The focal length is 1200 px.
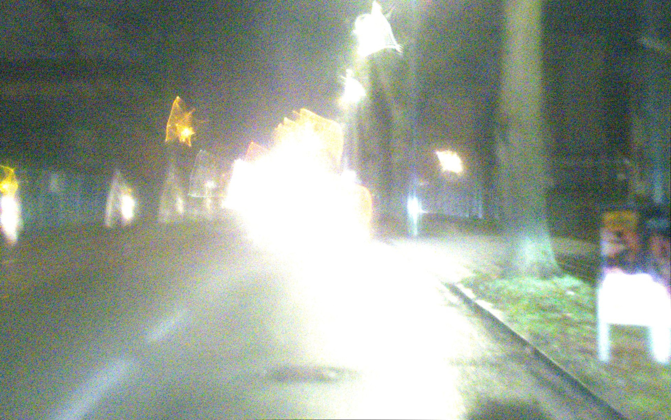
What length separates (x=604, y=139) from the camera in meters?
74.8

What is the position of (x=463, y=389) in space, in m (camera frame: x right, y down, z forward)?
(0.97, 1.36, 8.95)

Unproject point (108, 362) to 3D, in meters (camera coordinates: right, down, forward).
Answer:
(-1.92, 1.32, 10.22)

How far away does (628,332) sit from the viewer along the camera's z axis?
9.06 metres

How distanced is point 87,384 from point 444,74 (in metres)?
31.5

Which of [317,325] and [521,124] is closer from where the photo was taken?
[317,325]

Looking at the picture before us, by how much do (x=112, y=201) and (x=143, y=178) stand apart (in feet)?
5.94

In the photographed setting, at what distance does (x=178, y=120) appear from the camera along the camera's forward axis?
4436cm

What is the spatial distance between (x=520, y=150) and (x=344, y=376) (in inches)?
252

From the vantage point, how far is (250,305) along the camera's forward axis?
1481 centimetres

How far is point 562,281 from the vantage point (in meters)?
14.7

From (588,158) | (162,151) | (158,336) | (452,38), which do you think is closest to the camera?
(158,336)

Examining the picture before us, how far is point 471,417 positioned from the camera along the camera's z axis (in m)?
7.88

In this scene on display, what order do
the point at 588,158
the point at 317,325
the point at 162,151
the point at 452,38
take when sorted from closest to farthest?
the point at 317,325, the point at 452,38, the point at 162,151, the point at 588,158

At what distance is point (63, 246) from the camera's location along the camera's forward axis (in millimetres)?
35442

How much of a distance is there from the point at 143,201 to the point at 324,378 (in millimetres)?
47854

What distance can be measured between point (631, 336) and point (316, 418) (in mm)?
4017

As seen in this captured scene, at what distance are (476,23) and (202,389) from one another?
3112 cm

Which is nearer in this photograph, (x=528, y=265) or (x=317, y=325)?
(x=317, y=325)

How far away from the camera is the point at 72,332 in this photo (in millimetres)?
12403

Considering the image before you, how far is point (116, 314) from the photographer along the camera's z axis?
13969mm

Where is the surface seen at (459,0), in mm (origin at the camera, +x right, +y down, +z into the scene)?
(4261, -6879, 40483)

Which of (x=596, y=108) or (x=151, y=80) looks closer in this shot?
(x=151, y=80)
